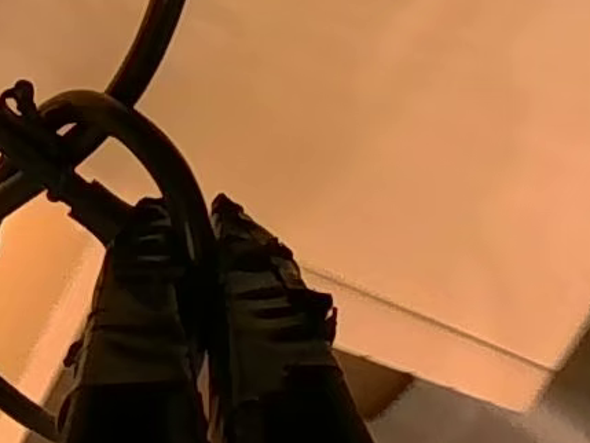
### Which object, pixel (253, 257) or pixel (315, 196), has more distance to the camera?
I think pixel (315, 196).

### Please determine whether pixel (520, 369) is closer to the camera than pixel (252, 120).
no

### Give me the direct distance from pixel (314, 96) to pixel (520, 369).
Just about 14.0 centimetres.

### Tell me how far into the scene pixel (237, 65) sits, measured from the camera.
About 21.2 centimetres.

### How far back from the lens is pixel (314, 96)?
Roughly 22.4 centimetres.

